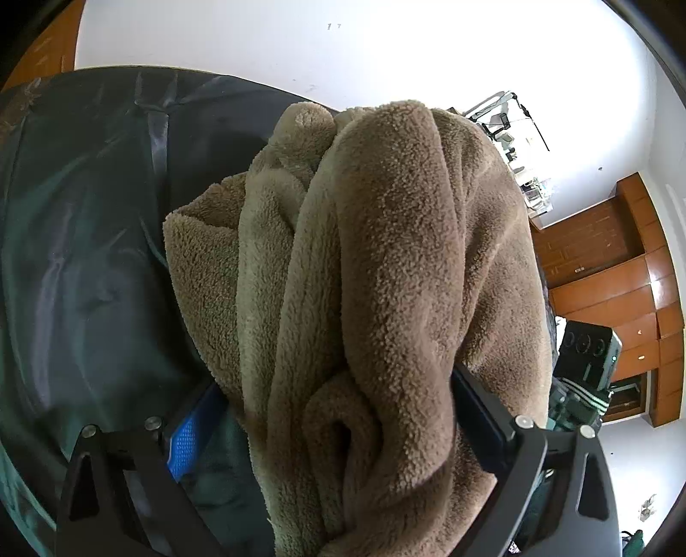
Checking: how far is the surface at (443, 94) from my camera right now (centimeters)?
116.3
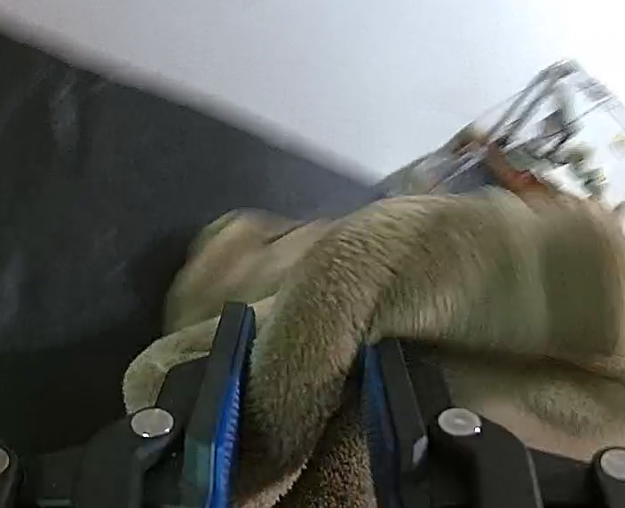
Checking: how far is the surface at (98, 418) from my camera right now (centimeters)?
22.4
